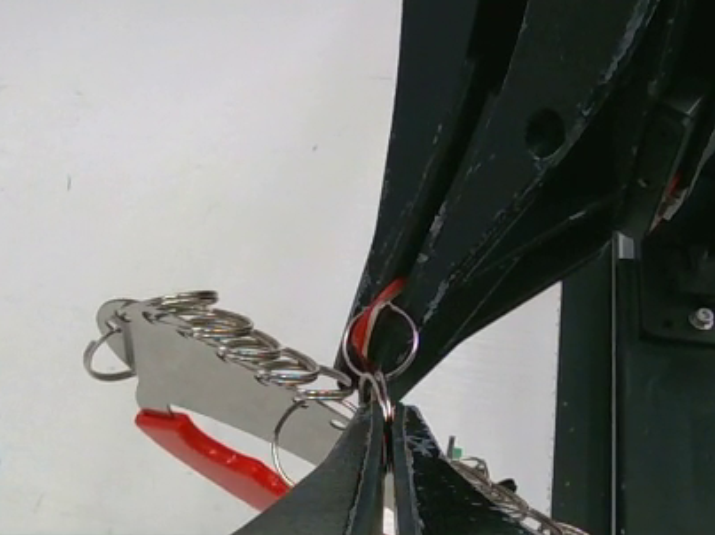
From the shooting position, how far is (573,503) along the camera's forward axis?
1.144ft

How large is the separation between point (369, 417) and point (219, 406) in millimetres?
47

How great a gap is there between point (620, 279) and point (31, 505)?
1.190 feet

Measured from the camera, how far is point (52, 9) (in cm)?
62.9

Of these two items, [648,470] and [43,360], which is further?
[43,360]

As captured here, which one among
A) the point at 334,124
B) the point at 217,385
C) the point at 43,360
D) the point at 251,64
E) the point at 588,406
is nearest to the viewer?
the point at 217,385

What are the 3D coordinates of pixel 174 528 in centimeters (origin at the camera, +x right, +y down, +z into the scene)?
(-9.4, 13.4, 35.1)

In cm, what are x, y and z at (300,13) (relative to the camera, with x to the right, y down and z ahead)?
(-4.7, -21.4, 61.6)

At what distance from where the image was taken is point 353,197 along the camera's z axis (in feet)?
1.593

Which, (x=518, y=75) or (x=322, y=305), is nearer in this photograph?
(x=518, y=75)

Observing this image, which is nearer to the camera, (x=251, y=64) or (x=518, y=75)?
(x=518, y=75)

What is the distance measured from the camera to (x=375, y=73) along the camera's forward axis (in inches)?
22.20

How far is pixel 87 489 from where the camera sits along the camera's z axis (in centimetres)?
36.6

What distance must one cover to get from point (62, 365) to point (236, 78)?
26.7cm

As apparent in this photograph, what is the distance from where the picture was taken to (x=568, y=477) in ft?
1.174

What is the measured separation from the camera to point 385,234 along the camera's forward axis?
0.159 metres

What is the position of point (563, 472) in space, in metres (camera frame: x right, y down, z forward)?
(0.111, 0.110, 0.360)

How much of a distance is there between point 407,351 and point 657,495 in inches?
9.98

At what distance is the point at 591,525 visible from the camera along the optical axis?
1.121 feet

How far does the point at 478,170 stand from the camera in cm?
14.4

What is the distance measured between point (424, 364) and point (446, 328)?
0.42 inches

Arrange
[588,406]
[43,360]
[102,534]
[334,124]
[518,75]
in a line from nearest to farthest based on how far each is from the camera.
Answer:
[518,75] → [102,534] → [588,406] → [43,360] → [334,124]

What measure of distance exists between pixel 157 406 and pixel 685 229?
0.356 meters
